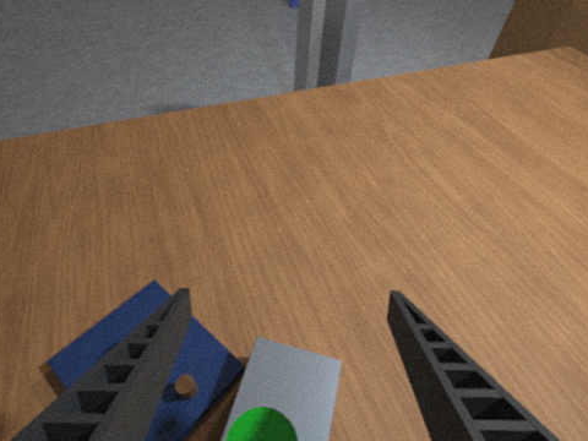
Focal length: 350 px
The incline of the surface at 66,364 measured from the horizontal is 0°.
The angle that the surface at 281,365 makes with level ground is 0°.
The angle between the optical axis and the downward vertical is 41°.
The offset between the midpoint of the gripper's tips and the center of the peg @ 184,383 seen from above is 6.4 cm.
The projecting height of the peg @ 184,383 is 1.5 cm.
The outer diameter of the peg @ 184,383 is 1.2 cm.
